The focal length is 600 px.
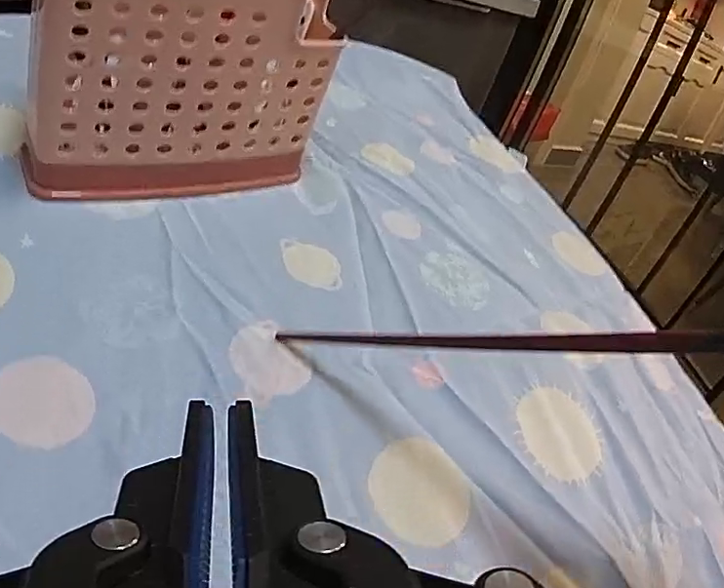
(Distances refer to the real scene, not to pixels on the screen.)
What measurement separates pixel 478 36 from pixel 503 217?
737 millimetres

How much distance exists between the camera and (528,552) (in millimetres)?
260

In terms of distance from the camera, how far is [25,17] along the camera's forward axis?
42.4 cm

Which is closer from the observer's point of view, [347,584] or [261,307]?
[347,584]

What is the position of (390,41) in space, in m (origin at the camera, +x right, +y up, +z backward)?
(0.065, 0.432, -0.980)

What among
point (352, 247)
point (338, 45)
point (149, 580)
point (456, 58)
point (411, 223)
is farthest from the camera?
point (456, 58)

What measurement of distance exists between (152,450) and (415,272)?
0.204 m

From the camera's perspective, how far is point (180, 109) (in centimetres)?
30.6

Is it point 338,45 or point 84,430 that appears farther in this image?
point 338,45

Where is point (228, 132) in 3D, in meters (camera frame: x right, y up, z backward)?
(-0.076, 0.095, -0.337)

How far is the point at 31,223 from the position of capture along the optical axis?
283 millimetres

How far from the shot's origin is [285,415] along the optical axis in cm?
26.4

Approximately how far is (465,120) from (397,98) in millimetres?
76

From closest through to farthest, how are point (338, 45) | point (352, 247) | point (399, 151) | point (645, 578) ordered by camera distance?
point (645, 578) → point (338, 45) → point (352, 247) → point (399, 151)

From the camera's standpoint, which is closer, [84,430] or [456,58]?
[84,430]

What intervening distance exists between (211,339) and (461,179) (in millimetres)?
287

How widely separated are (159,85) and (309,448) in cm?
19.7

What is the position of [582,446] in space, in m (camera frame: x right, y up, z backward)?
(0.130, -0.086, -0.323)

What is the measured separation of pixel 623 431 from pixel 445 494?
0.490 feet

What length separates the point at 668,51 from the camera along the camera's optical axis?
2714 millimetres

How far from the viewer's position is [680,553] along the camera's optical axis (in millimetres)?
291

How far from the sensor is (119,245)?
11.71 inches

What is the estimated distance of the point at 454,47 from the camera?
3.477 feet
